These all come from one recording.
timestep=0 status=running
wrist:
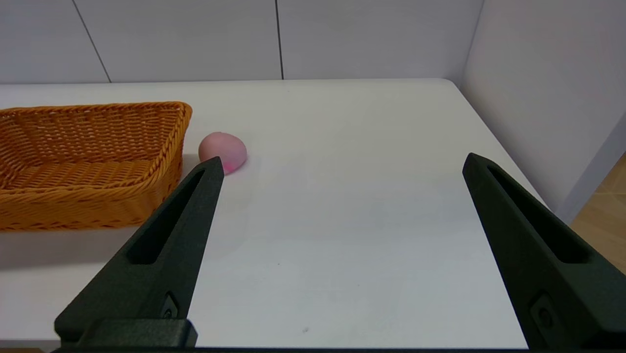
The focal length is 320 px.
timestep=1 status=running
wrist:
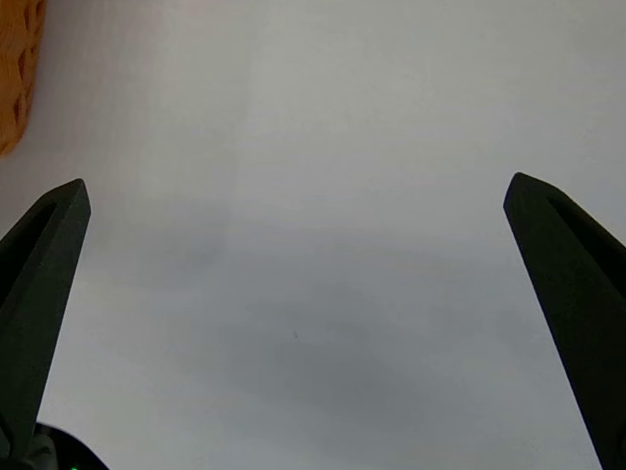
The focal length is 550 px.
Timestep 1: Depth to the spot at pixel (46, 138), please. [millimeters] 274
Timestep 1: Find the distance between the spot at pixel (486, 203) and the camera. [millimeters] 274
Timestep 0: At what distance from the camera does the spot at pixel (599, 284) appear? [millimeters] 70
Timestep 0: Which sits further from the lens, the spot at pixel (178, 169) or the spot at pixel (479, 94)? spot at pixel (479, 94)
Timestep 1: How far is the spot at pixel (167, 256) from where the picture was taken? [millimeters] 279
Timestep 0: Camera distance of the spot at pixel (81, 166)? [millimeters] 452
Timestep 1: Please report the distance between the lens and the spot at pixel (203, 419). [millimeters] 285
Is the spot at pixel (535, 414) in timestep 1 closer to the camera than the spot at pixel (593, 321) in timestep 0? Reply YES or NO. NO
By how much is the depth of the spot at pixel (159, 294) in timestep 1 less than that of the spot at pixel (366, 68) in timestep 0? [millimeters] 386
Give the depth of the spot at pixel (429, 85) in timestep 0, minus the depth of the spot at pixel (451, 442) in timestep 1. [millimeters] 363
